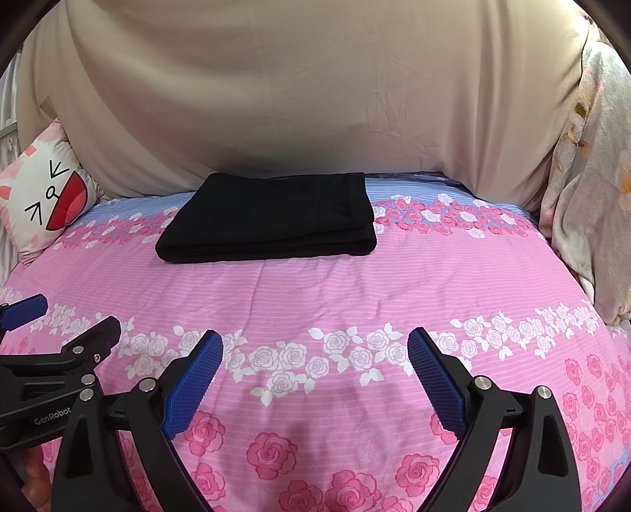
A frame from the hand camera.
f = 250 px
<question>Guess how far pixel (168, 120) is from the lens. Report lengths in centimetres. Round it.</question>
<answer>35</answer>
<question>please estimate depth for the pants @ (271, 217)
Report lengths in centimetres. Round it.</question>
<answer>32</answer>
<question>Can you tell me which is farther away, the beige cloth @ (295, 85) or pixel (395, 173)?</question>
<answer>pixel (395, 173)</answer>
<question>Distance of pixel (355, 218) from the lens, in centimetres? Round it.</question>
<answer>29</answer>
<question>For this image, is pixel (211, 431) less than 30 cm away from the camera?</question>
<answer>Yes.</answer>
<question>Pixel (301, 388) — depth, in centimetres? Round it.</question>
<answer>18</answer>
